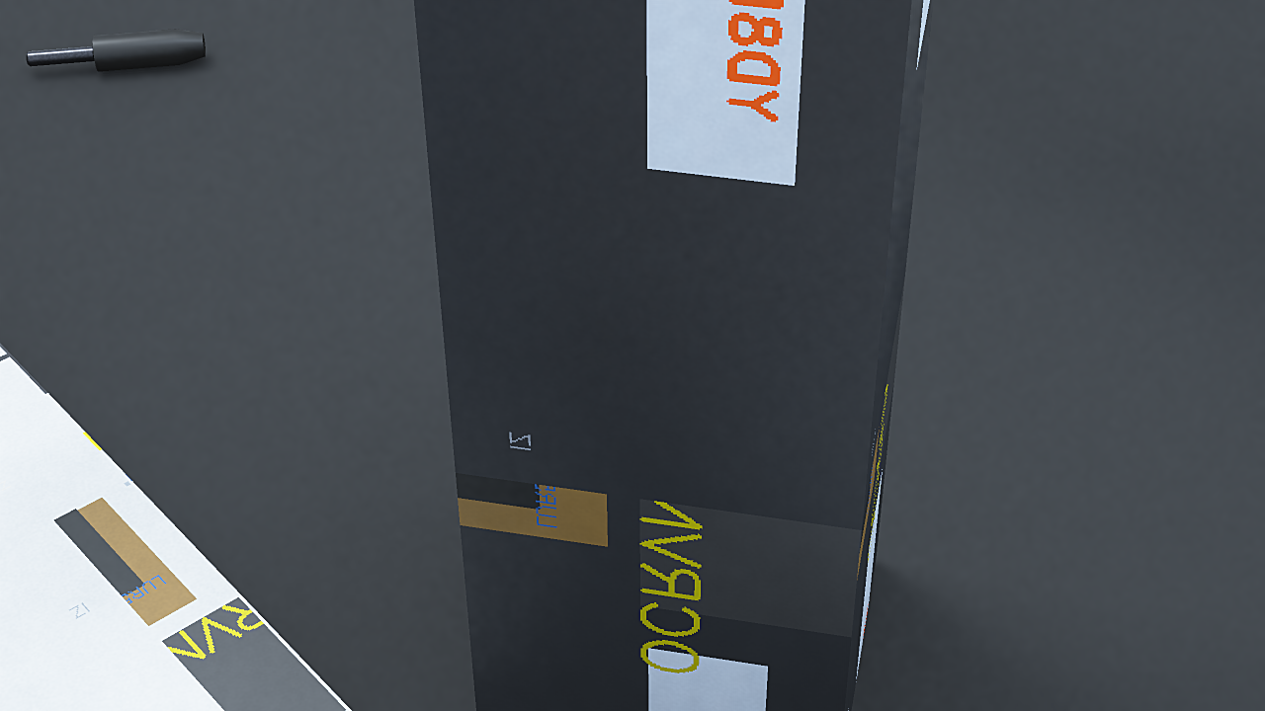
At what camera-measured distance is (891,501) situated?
0.433m

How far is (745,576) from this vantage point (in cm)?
33.7

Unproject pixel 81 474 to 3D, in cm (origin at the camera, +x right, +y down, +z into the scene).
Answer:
(-11.2, 2.4, 42.4)

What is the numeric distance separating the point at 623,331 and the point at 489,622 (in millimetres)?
74

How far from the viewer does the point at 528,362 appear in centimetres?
31.6

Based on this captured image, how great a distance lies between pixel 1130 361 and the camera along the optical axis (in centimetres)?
46.6

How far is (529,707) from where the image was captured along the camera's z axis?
1.216 ft

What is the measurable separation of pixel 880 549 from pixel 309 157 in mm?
190

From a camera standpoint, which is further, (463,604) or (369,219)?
(369,219)

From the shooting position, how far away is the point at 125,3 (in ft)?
1.910

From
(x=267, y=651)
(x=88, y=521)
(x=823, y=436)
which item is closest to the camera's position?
(x=823, y=436)

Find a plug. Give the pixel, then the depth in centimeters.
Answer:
(128,50), 55.0 centimeters

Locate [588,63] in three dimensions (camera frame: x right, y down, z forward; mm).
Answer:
(-6, -39, 278)

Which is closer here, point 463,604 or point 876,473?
point 876,473

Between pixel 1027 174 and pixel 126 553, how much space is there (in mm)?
242

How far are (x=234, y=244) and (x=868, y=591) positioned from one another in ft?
0.618

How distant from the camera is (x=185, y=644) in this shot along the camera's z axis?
390mm

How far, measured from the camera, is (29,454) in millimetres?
428
